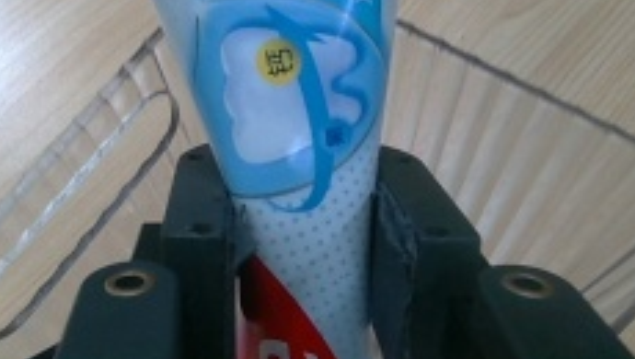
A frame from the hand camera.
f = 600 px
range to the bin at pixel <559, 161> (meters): 0.221
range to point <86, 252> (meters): 0.207
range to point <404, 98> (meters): 0.237
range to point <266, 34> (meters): 0.072
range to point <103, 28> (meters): 0.261
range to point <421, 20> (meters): 0.257
